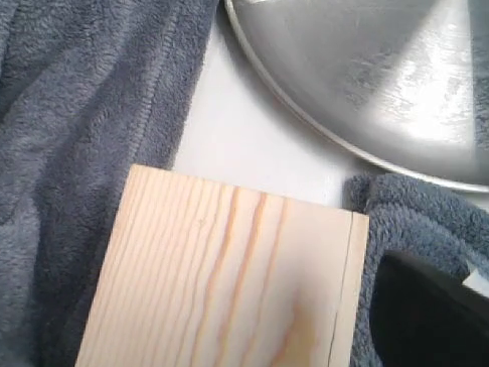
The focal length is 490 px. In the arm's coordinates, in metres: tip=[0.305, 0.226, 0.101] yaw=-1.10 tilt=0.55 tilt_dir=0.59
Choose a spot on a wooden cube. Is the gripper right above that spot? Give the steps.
Wooden cube: at (225, 312)
Going straight down, the gripper lands at: (185, 301)
Gap right in the picture ≈ 0.013 m
Gap up in the picture ≈ -0.003 m
Picture right, in the arm's axes = (cos(yaw), sin(yaw)) = (cos(-1.10), sin(-1.10)) = (0.454, -0.891)
Picture up, in the arm's axes = (-sin(yaw), cos(yaw)) = (0.891, 0.454)
Move = gap right × picture right + gap up × picture up = 0.013 × (0.454, -0.891) + (-0.003) × (0.891, 0.454) = (0.003, -0.013) m
Goal = tip + move = (0.305, 0.226) + (0.003, -0.013) = (0.308, 0.213) m
Distance to move = √(0.003² + (-0.013)²) = 0.013 m
Lined up (within 0.02 m)? 0.013 < 0.02, so yes
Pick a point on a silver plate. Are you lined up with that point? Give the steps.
Silver plate: at (367, 51)
Going straight down, the gripper lands at: (185, 301)
Gap right in the picture ≈ 0.090 m
Gap up in the picture ≈ 0.120 m
Picture right, in the arm's axes = (cos(yaw), sin(yaw)) = (cos(-1.10), sin(-1.10)) = (0.454, -0.891)
Picture up, in the arm's axes = (-sin(yaw), cos(yaw)) = (0.891, 0.454)
Move = gap right × picture right + gap up × picture up = 0.090 × (0.454, -0.891) + 0.120 × (0.891, 0.454) = (0.148, -0.026) m
Goal = tip + move = (0.305, 0.226) + (0.148, -0.026) = (0.453, 0.200) m
Distance to move = √(0.148² + (-0.026)²) = 0.150 m
Lined up (within 0.02 m)? 0.150 ≥ 0.02, so no
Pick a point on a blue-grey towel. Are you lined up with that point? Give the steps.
Blue-grey towel: at (56, 101)
Going straight down, the gripper lands at: (185, 301)
Gap right in the picture ≈ -0.062 m
Gap up in the picture ≈ 0.085 m
Picture right, in the arm's axes = (cos(yaw), sin(yaw)) = (cos(-1.10), sin(-1.10)) = (0.454, -0.891)
Picture up, in the arm's axes = (-sin(yaw), cos(yaw)) = (0.891, 0.454)
Move = gap right × picture right + gap up × picture up = -0.062 × (0.454, -0.891) + 0.085 × (0.891, 0.454) = (0.048, 0.094) m
Goal = tip + move = (0.305, 0.226) + (0.048, 0.094) = (0.353, 0.320) m
Distance to move = √(0.048² + 0.094²) = 0.106 m
Lined up (within 0.02 m)? 0.106 ≥ 0.02, so no
